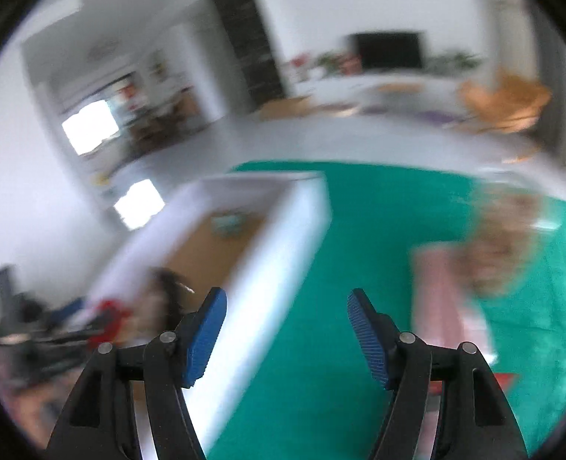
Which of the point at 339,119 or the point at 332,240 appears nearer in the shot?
the point at 332,240

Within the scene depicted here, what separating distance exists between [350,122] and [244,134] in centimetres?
141.9

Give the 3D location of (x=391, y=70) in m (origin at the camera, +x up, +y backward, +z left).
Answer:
(1.981, -2.096, -1.332)

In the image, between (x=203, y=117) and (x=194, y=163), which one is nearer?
(x=194, y=163)

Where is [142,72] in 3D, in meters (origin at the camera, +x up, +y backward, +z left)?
(3.164, -3.113, 2.832)

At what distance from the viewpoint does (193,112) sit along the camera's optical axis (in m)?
3.747

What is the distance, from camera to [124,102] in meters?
3.314

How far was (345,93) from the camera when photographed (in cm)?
253.8

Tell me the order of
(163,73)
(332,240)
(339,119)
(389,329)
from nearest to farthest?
(389,329) < (332,240) < (339,119) < (163,73)

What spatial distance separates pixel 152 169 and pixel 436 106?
4.122 metres

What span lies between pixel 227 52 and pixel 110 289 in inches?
157.87

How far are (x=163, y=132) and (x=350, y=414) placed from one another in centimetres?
499.6

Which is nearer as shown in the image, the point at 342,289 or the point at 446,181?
the point at 342,289

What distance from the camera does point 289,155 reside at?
210.7 cm

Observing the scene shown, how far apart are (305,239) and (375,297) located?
0.151 meters

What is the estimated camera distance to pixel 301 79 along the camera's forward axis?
2742 millimetres

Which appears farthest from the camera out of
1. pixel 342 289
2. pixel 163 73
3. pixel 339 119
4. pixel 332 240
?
pixel 163 73

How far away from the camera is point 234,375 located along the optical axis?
231 millimetres

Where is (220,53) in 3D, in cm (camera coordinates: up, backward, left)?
(298.8, -293.3, 107.7)

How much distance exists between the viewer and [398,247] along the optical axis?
31.2 cm

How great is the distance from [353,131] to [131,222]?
8.327ft

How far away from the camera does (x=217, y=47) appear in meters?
2.856

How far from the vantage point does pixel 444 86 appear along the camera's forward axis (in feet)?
5.708
